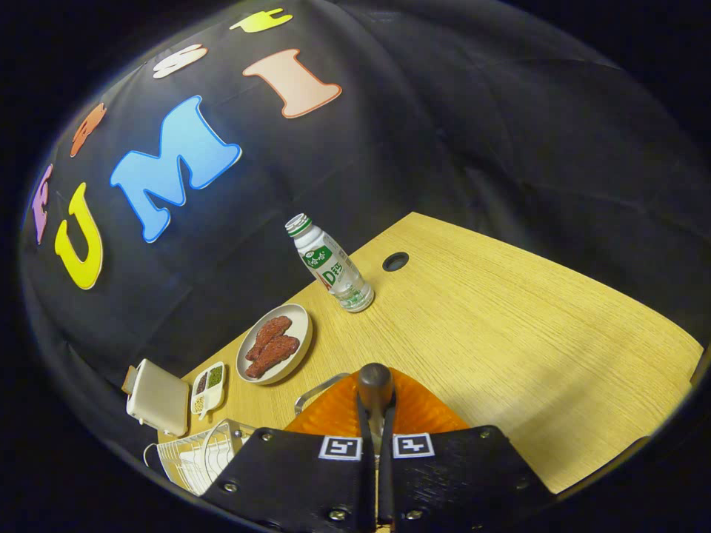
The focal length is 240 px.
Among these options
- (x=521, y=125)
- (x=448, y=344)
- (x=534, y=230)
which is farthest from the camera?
(x=534, y=230)

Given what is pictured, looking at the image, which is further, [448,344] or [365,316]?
[365,316]

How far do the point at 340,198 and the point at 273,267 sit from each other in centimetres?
25.0

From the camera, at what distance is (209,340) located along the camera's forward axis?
577 mm

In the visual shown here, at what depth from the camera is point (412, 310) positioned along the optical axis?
0.330 meters

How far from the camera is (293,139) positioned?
19.14 inches

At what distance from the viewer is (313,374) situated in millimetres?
330

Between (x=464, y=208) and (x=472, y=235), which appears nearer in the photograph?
(x=472, y=235)

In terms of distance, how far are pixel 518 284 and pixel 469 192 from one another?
443mm

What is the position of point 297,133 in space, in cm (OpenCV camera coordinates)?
(-14.5, -36.0, 48.2)

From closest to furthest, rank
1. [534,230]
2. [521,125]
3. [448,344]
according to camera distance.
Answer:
[448,344], [521,125], [534,230]

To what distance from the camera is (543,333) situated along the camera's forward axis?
0.187 m

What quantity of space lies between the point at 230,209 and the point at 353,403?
0.547m

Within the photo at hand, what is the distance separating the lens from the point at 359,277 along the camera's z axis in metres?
0.379

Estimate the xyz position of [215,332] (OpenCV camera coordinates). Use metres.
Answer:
(-0.399, 0.205, 0.577)

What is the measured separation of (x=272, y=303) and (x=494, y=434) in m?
0.609

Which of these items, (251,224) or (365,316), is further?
(251,224)

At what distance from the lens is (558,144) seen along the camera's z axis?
1.008 ft

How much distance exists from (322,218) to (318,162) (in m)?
0.158

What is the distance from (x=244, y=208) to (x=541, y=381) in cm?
62.6

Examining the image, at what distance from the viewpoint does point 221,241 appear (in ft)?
1.701

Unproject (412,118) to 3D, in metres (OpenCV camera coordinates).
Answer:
(0.140, -0.462, 0.528)

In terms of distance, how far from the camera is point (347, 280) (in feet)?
1.186
